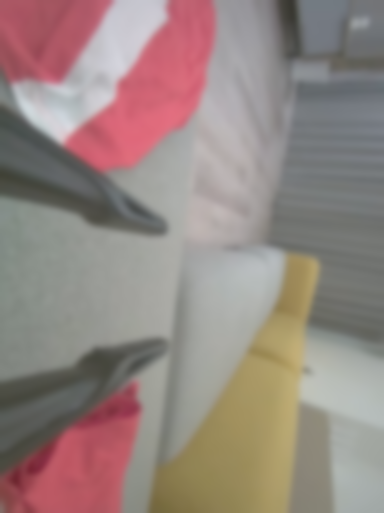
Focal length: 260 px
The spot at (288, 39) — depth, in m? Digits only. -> 2.53
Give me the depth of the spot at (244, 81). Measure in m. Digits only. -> 1.66
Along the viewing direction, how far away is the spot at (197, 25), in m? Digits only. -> 0.29
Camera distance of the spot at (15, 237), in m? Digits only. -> 0.17
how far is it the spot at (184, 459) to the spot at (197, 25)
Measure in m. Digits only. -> 0.97
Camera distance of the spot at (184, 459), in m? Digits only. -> 0.73
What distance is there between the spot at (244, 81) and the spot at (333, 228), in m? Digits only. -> 2.32
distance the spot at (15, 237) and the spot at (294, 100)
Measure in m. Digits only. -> 4.06
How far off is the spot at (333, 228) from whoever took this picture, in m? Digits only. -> 3.34
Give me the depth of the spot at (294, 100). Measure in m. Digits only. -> 3.46
